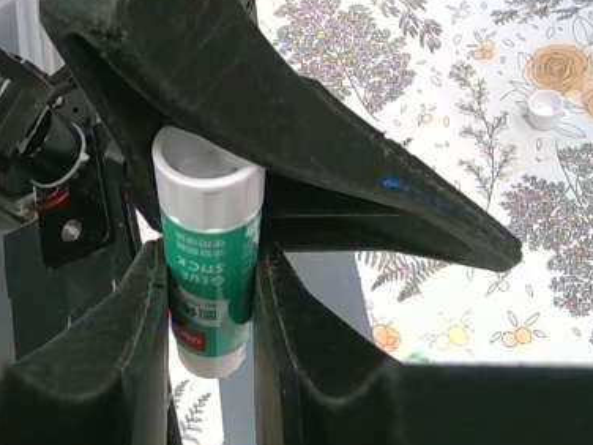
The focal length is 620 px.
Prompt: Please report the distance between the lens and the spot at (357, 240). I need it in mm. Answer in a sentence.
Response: Looking through the camera, the spot at (357, 240) is about 155mm away.

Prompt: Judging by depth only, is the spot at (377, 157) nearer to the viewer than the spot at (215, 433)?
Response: yes

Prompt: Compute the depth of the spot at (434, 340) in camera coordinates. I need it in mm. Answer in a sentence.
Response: The camera's distance to the spot at (434, 340) comes out to 404mm.

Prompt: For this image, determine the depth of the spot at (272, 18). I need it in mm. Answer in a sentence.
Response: The z-distance from the camera to the spot at (272, 18) is 543mm.

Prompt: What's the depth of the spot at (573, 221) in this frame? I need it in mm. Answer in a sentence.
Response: From where the picture was taken, the spot at (573, 221) is about 405mm away.

